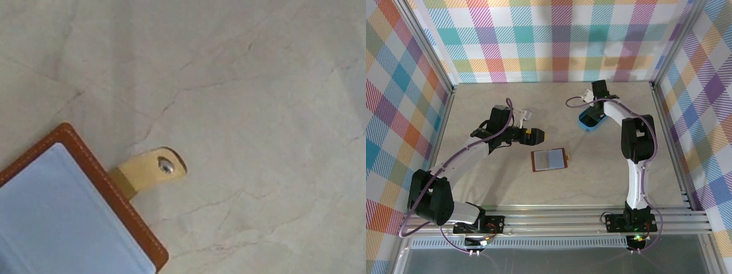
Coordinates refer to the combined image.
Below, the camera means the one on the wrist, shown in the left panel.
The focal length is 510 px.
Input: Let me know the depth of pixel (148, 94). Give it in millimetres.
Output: 340 mm.
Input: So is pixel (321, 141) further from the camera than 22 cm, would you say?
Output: Yep.
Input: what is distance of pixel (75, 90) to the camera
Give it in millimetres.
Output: 304 mm.
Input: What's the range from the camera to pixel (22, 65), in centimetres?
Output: 28.5 cm.
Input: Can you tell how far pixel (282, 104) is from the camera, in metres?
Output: 0.432 m.
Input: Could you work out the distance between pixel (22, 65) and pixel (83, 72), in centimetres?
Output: 4.0 cm.
